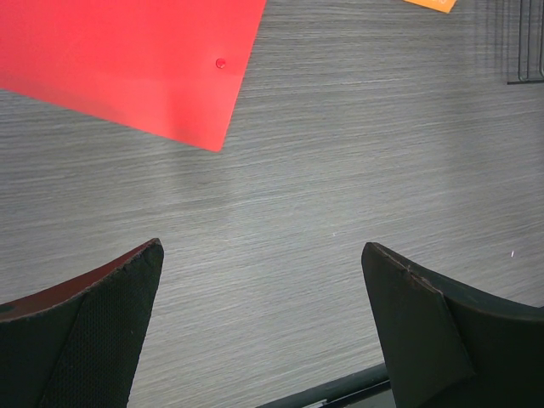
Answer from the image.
Q1. Is the spot at (518, 219) more than 0.9 meters from where the picture was taken? (yes/no)
A1. no

Q2. For this image, is the spot at (48, 284) less than 0.44 meters away from the camera? (yes/no)
A2. yes

Q3. How much distance separates the camera from the spot at (287, 158), in meters? Answer in a sentence.
A3. In this image, the depth of the spot at (287, 158) is roughly 0.331 meters.

Q4. Estimate the real-world distance between the spot at (458, 36) and the spot at (212, 146). Report lengths in meters. Answer in a sentence.
A4. The 3D distance between the spot at (458, 36) and the spot at (212, 146) comes to 0.312 meters.

